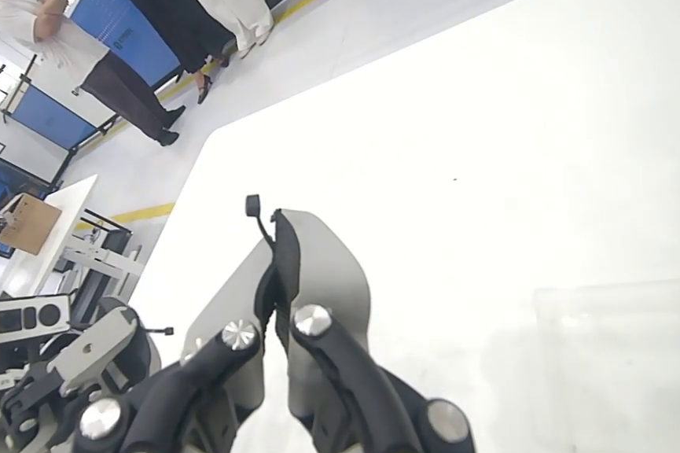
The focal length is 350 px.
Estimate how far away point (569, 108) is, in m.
0.291
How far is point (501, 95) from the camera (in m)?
0.336
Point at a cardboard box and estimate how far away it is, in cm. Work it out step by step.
Position in the image: (28, 215)
Edge pixels: (13, 247), (37, 198)
Apparent size = sqrt((37 - 13)^2 + (247 - 198)^2) = 55 px
Physical size ≈ 22.7 cm
Distance = focal length * physical size / apparent size = 350 * 22.7 / 55 = 144.5 cm
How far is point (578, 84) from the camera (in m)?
0.295
